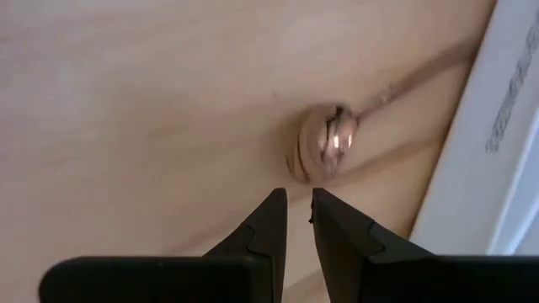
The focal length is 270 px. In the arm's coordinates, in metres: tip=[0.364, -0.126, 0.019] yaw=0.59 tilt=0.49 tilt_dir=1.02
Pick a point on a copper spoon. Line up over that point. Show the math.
Copper spoon: at (324, 145)
Where the gripper would land: (271, 187)
Gap right in the picture ≈ 0.017 m
Gap up in the picture ≈ 0.021 m
Picture right, in the arm's axes = (cos(yaw), sin(yaw)) = (cos(0.59), sin(0.59)) = (0.831, 0.556)
Picture up, in the arm's axes = (-sin(yaw), cos(yaw)) = (-0.556, 0.831)
Move = gap right * picture right + gap up * picture up = 0.017 * (0.831, 0.556) + 0.021 * (-0.556, 0.831) = (0.002, 0.027) m
Target = tip + move = (0.364, -0.126) + (0.002, 0.027) = (0.366, -0.099) m
Distance to move = sqrt(0.002^2 + 0.027^2) = 0.027 m
Lined up before moving (within 0.02 m)? 0.027 >= 0.02, so no
